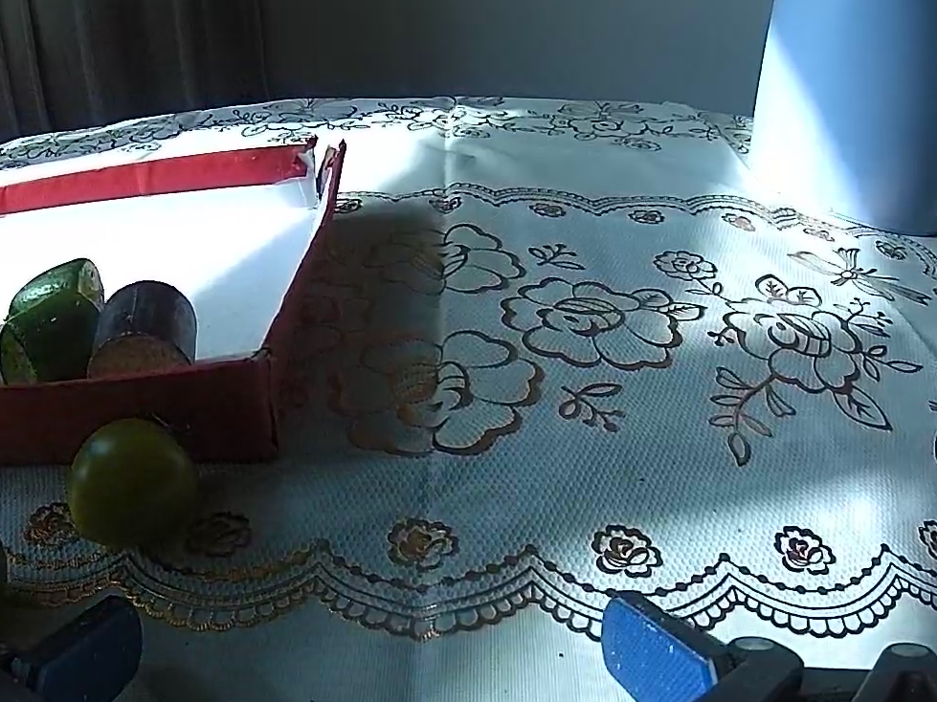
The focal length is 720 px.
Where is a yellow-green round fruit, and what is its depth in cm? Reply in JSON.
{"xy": [131, 491], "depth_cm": 17.0}
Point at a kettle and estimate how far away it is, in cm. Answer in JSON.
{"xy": [865, 128], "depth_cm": 32.2}
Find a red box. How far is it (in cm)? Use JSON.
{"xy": [216, 405], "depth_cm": 19.6}
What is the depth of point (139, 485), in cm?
17.0
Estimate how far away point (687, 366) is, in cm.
23.4
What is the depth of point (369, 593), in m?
0.170
